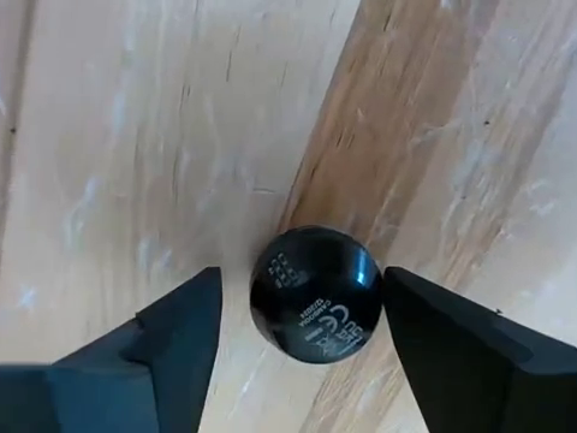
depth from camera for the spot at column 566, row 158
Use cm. 10.9 cm
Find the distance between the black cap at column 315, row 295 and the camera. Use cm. 9.5 cm
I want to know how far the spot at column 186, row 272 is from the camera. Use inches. 4.1 in
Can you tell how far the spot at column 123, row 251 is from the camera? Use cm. 9.9 cm
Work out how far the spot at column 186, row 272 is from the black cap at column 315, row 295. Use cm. 3.5 cm
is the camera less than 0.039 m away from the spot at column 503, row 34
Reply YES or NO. NO
